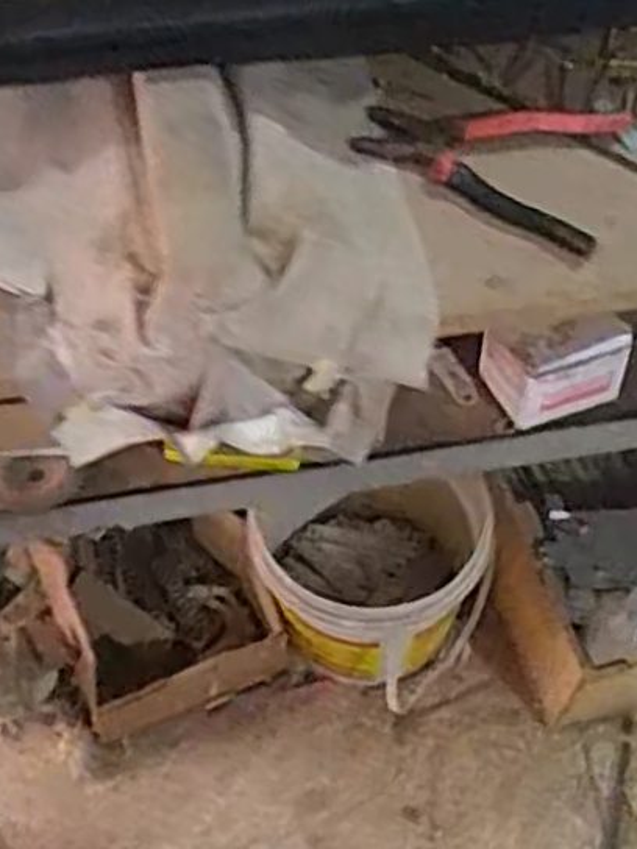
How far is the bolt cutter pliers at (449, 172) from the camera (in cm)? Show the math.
Opposite edges: (349, 142), (631, 114)
Real span across the view ≈ 20.5 cm
Span in the image = √((631 − 349)² + (142 − 114)²) = 283 px
Focal length ≈ 1070 px
Distance = focal length × real span / span in the image = 1070 × 20.5 / 283 = 77.5 cm
